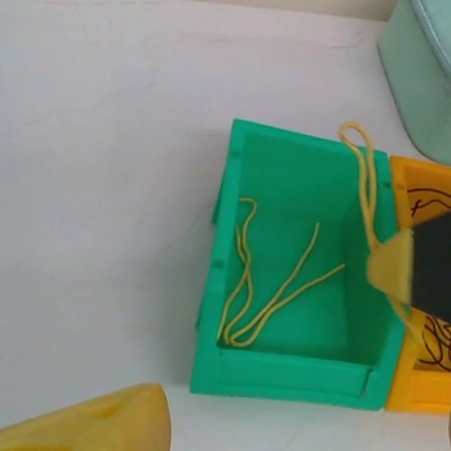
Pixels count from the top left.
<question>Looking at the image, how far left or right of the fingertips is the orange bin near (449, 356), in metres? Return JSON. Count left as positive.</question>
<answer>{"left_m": -0.108}</answer>
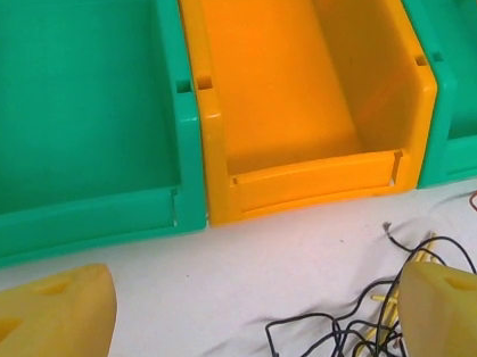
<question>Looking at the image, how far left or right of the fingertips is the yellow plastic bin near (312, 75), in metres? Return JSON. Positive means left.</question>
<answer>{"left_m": -0.040}</answer>
